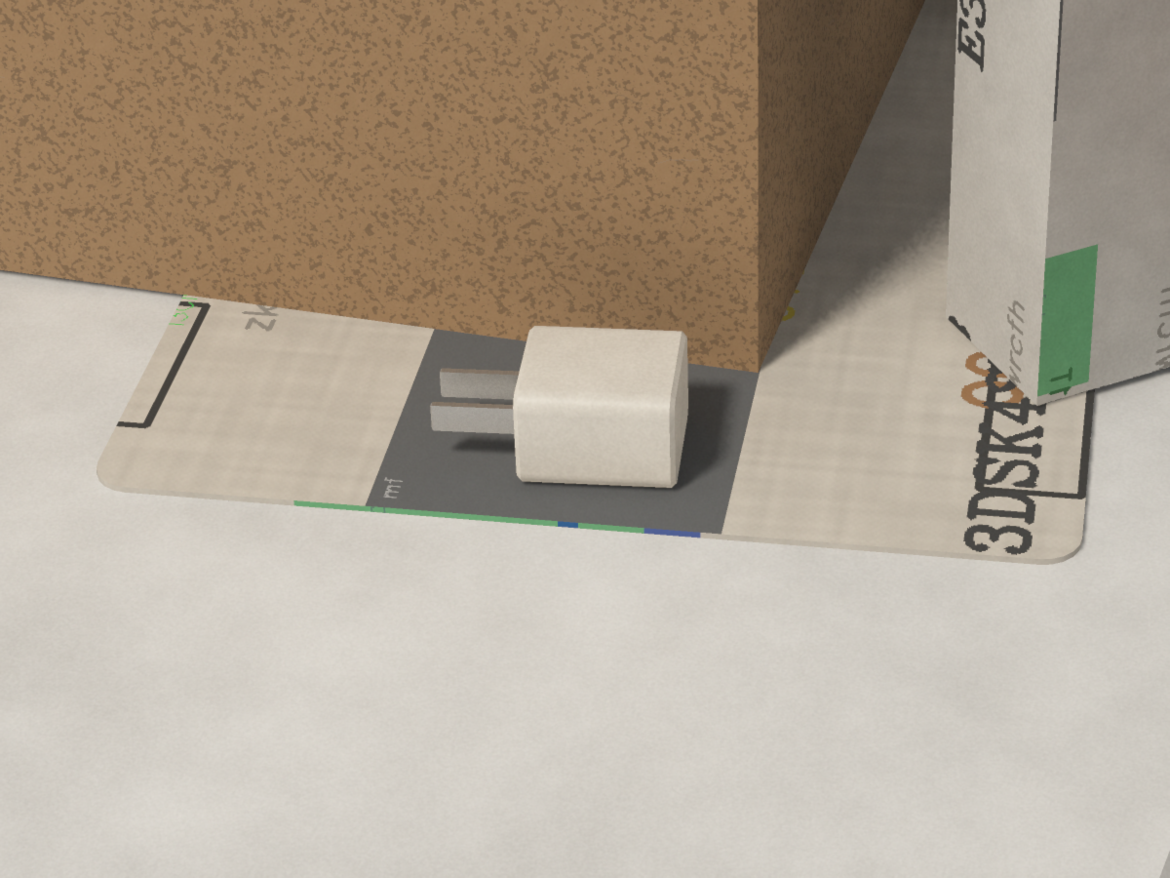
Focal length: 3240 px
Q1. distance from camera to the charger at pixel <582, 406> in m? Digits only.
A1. 0.662

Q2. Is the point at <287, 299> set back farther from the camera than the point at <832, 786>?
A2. Yes.

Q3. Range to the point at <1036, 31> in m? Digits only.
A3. 0.650

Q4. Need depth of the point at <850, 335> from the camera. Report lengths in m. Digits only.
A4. 0.719

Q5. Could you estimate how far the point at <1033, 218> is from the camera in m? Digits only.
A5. 0.671

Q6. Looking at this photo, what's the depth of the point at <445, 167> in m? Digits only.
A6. 0.701

